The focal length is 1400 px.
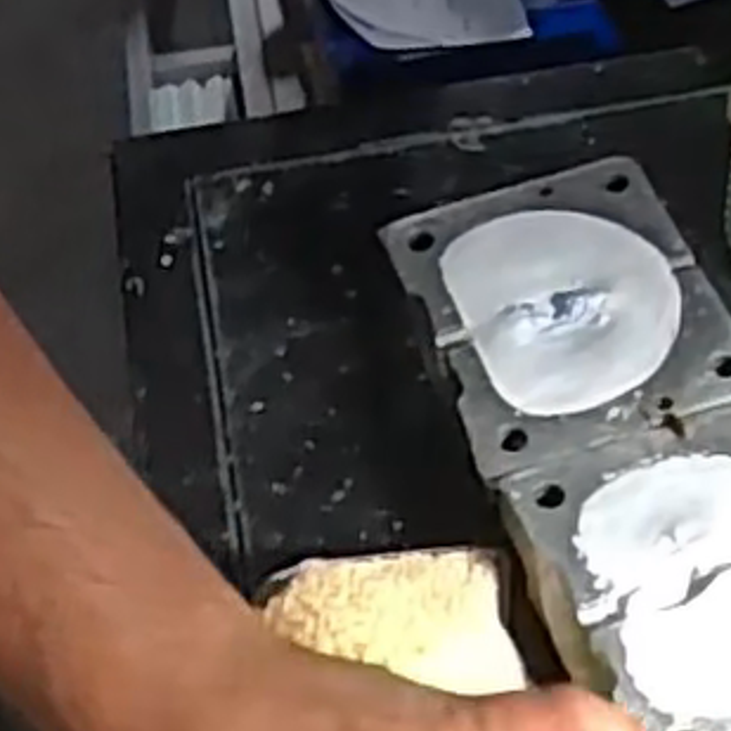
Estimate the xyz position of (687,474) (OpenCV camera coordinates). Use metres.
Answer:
(0.115, 0.039, 0.499)

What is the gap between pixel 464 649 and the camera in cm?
47.8

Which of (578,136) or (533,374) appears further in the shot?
(578,136)

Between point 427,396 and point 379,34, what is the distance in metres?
0.227

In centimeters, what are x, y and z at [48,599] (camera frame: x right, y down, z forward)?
(-7.8, 5.8, 37.7)

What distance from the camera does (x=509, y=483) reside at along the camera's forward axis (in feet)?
1.651

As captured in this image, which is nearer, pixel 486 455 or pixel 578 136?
pixel 486 455

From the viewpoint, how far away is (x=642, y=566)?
1.555 feet

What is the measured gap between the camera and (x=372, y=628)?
479 mm

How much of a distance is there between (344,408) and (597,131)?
0.193 meters

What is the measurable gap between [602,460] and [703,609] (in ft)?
0.225

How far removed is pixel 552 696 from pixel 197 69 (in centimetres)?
92.1

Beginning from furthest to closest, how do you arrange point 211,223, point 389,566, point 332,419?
1. point 211,223
2. point 332,419
3. point 389,566

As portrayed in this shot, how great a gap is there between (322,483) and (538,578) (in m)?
0.109

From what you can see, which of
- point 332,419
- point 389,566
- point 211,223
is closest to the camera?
point 389,566

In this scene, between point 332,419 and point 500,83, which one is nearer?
point 332,419

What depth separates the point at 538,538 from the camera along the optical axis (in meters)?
0.490

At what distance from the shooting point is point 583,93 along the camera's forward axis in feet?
2.191

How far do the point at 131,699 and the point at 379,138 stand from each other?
0.339m

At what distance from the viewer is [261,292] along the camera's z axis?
608 millimetres

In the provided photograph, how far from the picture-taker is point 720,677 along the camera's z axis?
44.4 centimetres

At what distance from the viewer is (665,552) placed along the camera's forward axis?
0.475 m

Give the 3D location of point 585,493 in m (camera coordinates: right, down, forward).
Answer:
(0.077, 0.045, 0.496)
